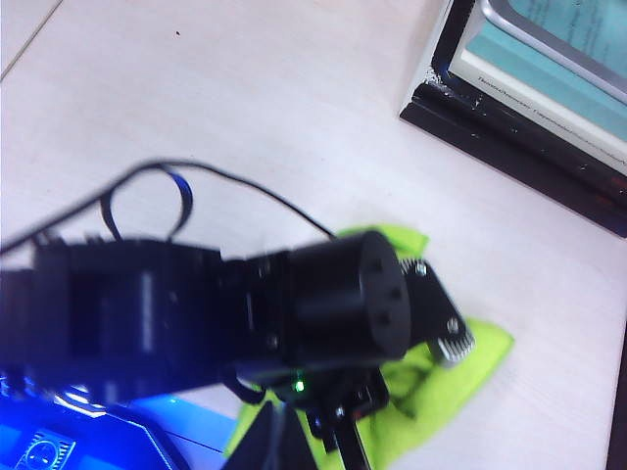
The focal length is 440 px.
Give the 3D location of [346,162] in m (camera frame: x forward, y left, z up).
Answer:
(0.430, -0.026, 0.069)

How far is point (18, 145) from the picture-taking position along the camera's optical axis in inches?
14.06

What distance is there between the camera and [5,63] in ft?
1.211

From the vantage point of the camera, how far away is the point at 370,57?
46.5cm

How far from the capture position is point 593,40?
414mm

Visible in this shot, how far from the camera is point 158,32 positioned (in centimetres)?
41.1

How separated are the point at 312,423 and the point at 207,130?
26.0cm

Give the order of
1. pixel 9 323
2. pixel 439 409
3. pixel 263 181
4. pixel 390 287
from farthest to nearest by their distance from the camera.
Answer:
pixel 263 181, pixel 439 409, pixel 390 287, pixel 9 323

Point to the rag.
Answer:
(460, 361)

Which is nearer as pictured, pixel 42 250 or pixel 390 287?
pixel 42 250

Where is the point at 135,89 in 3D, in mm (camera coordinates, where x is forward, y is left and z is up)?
(393, 161, 126)

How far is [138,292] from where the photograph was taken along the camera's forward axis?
159 millimetres

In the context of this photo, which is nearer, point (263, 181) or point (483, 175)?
point (263, 181)

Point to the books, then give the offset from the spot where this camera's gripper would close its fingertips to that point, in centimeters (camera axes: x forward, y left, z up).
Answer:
(549, 79), offset (31.0, -21.7, 17.6)

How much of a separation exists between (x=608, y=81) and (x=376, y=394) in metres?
0.348

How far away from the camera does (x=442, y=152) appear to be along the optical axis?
461 mm

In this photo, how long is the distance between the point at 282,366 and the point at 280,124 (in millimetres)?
280

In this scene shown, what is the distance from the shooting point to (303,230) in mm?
402
